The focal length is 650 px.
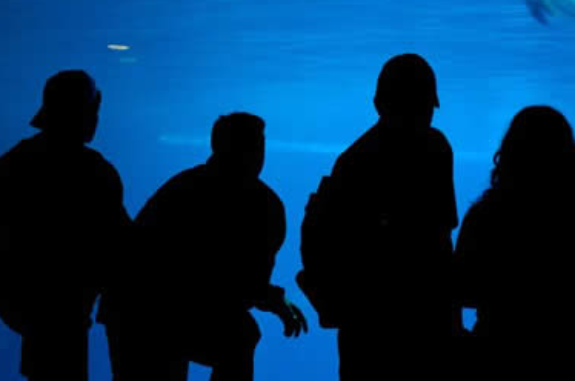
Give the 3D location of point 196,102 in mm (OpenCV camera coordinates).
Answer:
(-6846, -6610, 48990)

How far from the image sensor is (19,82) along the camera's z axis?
2140 inches

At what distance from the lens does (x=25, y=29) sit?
102 feet

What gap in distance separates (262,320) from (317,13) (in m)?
42.1

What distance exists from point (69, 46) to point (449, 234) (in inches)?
1649

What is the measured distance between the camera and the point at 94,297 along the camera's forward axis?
117 inches

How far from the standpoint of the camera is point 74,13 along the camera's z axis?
97.5 feet

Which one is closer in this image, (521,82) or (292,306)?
(292,306)

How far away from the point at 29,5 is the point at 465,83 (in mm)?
17313

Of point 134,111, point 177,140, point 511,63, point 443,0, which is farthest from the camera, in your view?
point 177,140

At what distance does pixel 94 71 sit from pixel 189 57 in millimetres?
16717

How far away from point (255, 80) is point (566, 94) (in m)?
13.9

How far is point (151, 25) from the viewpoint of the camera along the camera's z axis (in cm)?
2768

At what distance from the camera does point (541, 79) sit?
78.0ft

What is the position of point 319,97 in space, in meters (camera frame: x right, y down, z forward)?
(1.80, -5.31, 37.43)

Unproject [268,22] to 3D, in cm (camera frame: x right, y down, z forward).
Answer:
(-61, -536, 2089)

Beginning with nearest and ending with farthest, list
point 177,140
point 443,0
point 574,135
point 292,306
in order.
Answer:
1. point 574,135
2. point 292,306
3. point 443,0
4. point 177,140

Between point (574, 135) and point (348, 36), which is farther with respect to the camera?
point (348, 36)

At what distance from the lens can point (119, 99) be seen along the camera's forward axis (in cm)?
5439

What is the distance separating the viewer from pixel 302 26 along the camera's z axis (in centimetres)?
2113

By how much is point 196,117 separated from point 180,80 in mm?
11305

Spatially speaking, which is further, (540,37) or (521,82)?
(521,82)

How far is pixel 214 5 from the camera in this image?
20.8m
